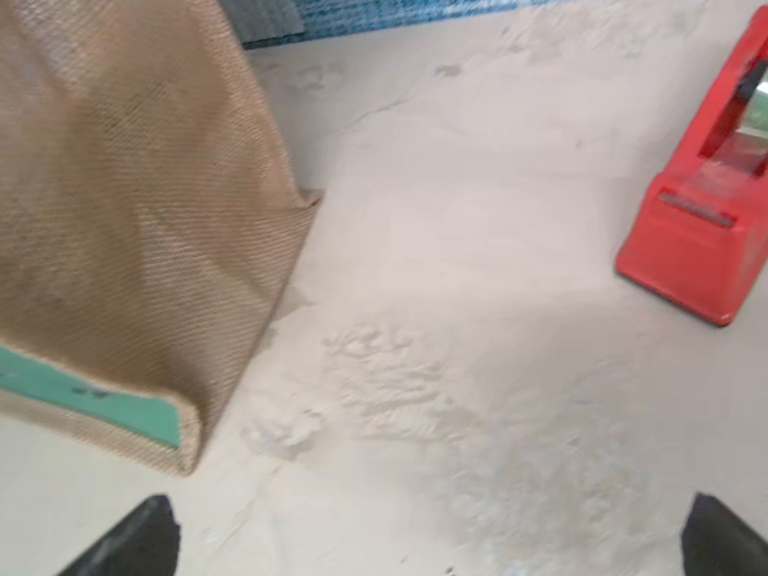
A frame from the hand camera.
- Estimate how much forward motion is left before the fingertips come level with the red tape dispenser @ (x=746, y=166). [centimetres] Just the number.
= 17.5
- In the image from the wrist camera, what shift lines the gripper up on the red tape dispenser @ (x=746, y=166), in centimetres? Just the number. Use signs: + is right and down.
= [15.0, -0.7]
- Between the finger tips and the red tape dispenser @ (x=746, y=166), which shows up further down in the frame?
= the finger tips
